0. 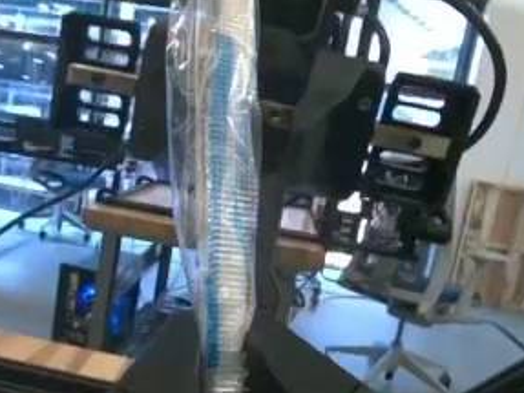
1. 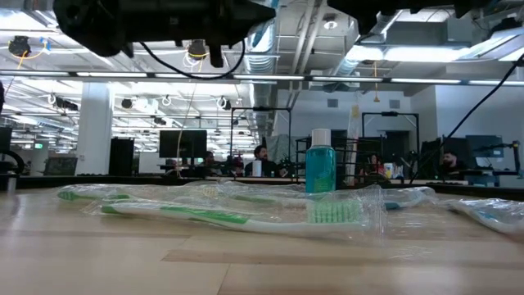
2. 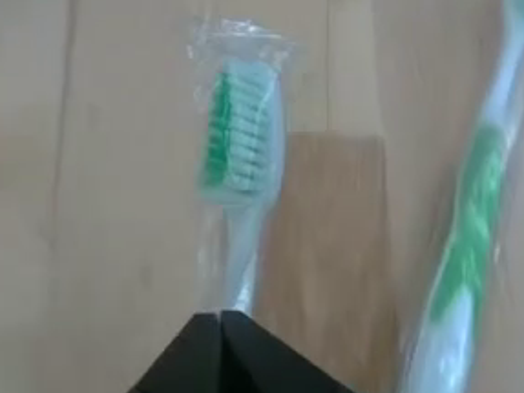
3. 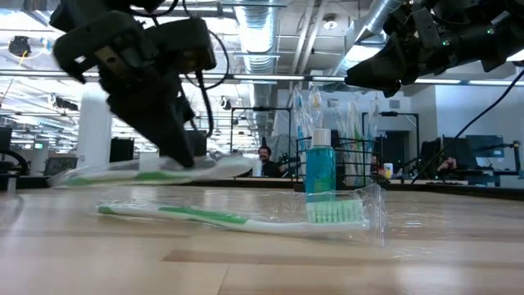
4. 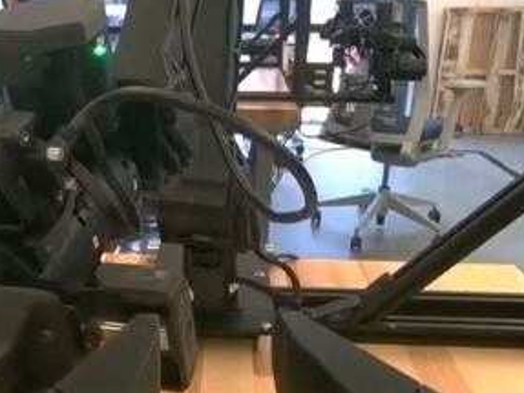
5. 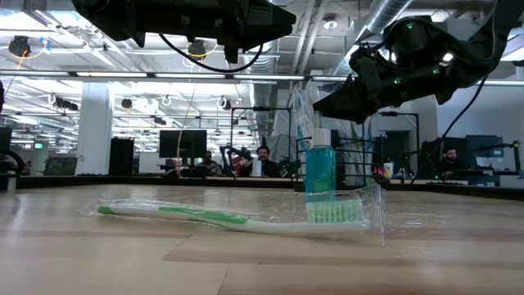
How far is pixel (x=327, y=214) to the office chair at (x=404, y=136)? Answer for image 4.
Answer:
roughly 0.75 meters
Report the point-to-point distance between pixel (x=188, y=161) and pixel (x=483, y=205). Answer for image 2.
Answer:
roughly 0.08 meters
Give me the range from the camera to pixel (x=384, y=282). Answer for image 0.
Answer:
roughly 2.81 meters
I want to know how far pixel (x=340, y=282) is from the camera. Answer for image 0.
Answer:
roughly 2.97 meters
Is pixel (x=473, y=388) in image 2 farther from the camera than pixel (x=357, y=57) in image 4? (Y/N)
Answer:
N
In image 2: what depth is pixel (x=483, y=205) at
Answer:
roughly 0.17 meters
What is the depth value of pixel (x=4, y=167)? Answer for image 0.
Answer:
roughly 4.16 meters
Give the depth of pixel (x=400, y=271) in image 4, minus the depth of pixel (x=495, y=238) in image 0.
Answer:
-3.80 meters
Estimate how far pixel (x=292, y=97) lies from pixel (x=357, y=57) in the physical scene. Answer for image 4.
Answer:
roughly 0.44 meters
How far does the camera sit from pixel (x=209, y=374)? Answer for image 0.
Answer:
roughly 0.10 meters
